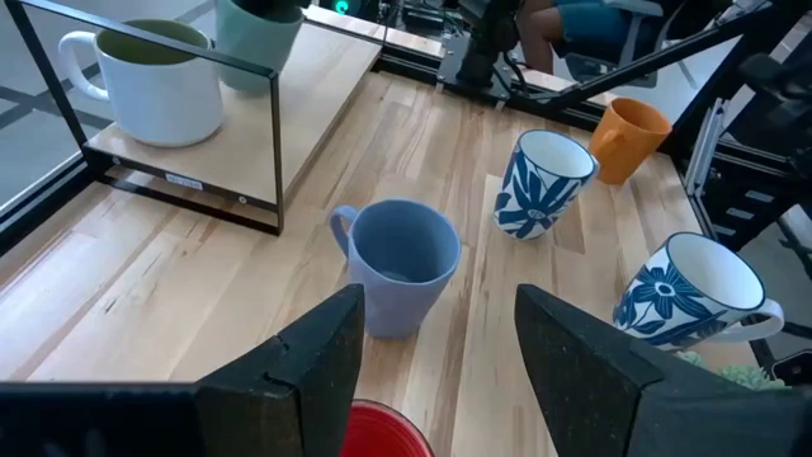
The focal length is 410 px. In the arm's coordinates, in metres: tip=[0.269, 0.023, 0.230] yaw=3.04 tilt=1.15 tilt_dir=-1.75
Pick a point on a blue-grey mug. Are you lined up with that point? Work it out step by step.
Blue-grey mug: at (402, 264)
Where the gripper would land, going straight down: below the image
Gap right in the image: about 0.020 m
Gap up in the image: about 0.194 m
Image right, in the arm's axes = (cos(yaw), sin(yaw)) = (cos(3.04), sin(3.04)) = (-0.995, 0.101)
Image up, in the arm's axes = (-sin(yaw), cos(yaw)) = (-0.101, -0.995)
Move = gap right * image right + gap up * image up = 0.020 * (-0.995, 0.101) + 0.194 * (-0.101, -0.995) = (-0.039, -0.191) m
Goal = tip + move = (0.269, 0.023) + (-0.039, -0.191) = (0.230, -0.168) m
Distance to move = sqrt((-0.039)^2 + (-0.191)^2) = 0.195 m
Lined up (within 0.02 m)? 0.195 >= 0.02, so no
